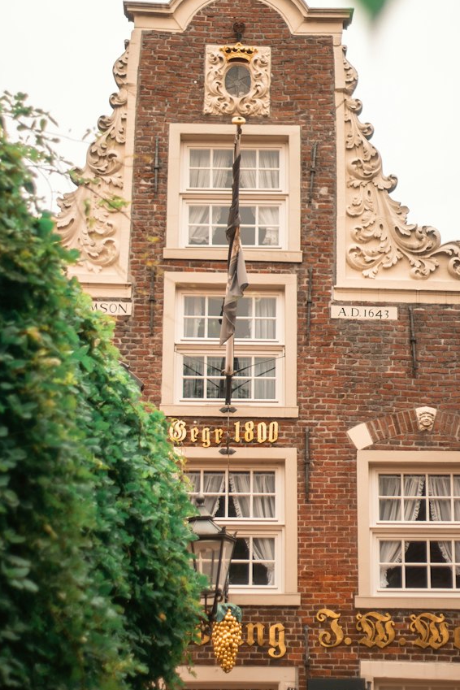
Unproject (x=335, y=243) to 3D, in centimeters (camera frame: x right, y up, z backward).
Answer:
(114, 110, -1632)

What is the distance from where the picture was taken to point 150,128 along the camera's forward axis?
54.5 ft

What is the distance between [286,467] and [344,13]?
197 inches

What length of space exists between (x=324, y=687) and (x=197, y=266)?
455 centimetres

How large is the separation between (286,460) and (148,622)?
6510mm

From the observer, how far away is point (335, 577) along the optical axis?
50.6ft

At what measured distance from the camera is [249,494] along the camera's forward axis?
51.5ft

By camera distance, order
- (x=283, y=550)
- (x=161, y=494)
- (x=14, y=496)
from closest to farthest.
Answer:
1. (x=14, y=496)
2. (x=161, y=494)
3. (x=283, y=550)

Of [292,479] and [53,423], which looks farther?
[292,479]

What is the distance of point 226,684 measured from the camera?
50.1 feet

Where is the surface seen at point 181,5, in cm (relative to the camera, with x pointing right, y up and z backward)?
(-55, 388, -1709)

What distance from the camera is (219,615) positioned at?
11047mm

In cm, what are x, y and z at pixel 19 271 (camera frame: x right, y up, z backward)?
(-89, 31, -637)

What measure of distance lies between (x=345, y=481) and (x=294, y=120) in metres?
4.06

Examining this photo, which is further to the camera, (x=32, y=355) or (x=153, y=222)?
(x=153, y=222)

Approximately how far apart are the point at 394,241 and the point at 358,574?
11.9 ft

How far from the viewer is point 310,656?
15.2 m

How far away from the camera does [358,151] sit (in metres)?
16.7

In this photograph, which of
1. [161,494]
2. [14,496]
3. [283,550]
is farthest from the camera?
[283,550]

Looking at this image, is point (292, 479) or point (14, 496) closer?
point (14, 496)

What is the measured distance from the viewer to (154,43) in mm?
16980

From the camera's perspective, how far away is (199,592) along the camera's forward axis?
10223 millimetres

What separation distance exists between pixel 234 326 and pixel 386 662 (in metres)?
3.69
